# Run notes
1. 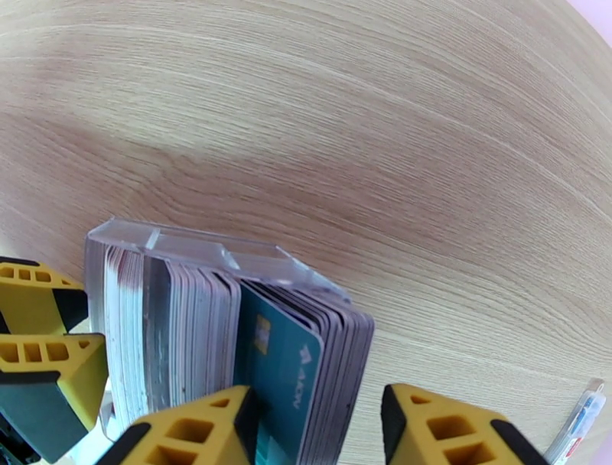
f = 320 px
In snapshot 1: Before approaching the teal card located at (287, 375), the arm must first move 10 mm left and 17 mm up.
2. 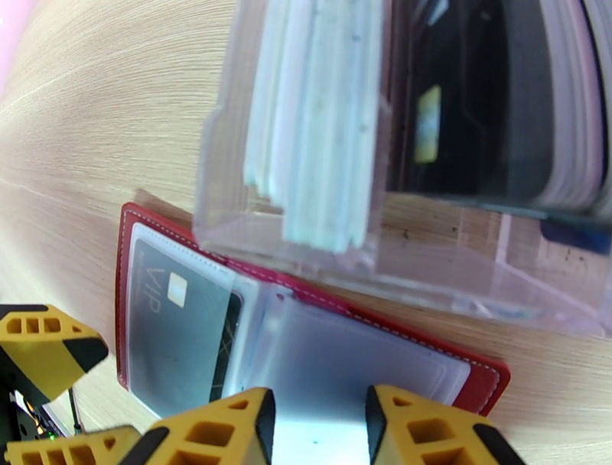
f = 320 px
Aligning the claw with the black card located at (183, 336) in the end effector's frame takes 52 mm left and 3 mm up.
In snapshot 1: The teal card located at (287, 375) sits 79 mm from the camera.
